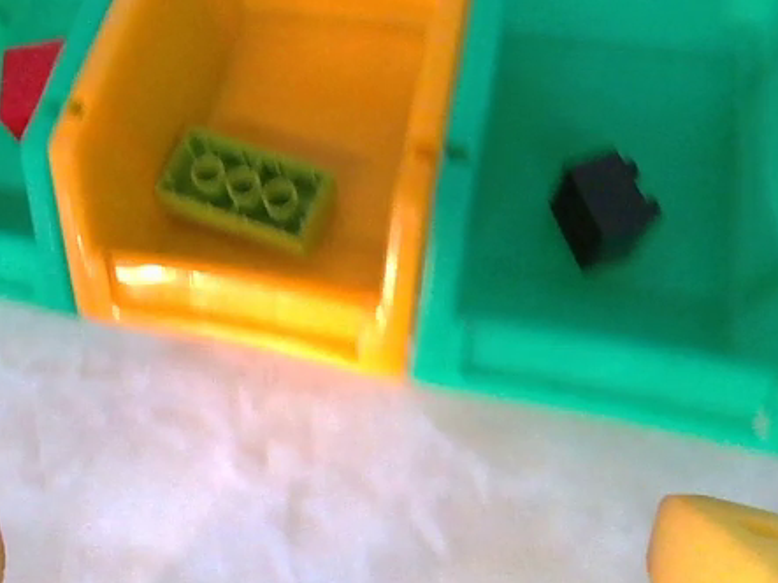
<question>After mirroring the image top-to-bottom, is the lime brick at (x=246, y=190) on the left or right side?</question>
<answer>Left.</answer>
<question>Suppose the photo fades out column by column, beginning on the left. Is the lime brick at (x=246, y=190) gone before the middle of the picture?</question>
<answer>Yes.</answer>
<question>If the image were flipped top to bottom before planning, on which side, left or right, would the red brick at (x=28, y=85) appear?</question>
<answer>Left.</answer>
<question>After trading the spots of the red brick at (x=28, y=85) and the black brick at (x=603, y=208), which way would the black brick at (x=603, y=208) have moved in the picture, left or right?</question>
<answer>Left.</answer>
